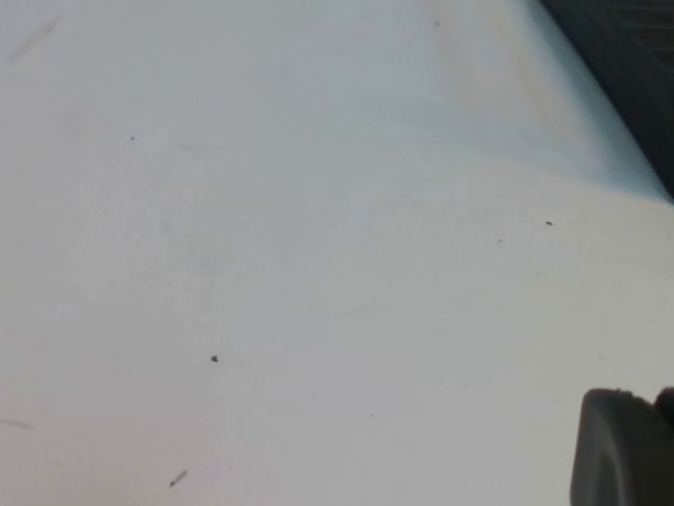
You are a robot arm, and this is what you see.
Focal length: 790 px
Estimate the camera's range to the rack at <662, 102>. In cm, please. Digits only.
42
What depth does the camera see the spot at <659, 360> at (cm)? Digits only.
31
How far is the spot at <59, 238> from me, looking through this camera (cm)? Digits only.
39
